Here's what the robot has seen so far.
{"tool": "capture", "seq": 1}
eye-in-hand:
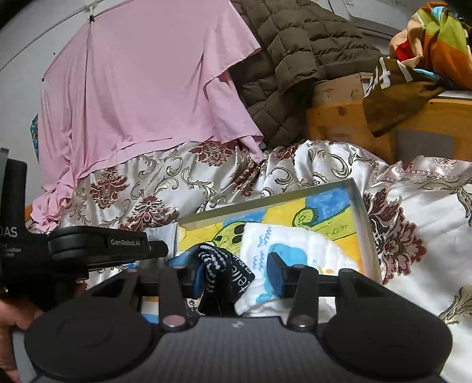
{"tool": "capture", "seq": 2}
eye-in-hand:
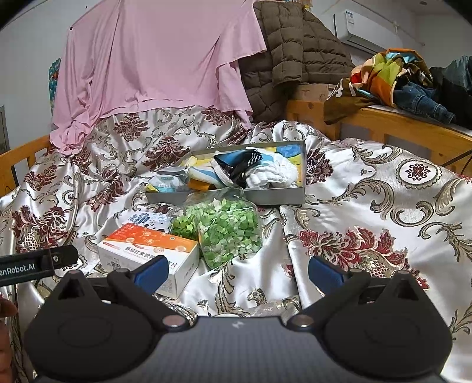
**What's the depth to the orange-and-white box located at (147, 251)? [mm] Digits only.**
256

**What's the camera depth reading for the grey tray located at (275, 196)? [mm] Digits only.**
377

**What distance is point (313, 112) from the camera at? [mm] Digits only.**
681

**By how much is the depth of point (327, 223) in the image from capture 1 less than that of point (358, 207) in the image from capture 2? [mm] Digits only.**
72

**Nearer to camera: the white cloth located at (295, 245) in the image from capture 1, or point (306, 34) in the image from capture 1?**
white cloth located at (295, 245) in the image from capture 1

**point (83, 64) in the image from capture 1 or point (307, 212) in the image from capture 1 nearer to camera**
point (307, 212) in the image from capture 1

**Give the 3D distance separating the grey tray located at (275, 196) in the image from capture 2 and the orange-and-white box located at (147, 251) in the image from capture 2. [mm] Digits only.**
226

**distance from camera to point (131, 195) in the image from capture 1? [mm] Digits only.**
559

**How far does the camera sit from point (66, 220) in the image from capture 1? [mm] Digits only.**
494

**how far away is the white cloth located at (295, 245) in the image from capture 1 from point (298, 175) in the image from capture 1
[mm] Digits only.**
285

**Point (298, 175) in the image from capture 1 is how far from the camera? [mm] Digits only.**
440

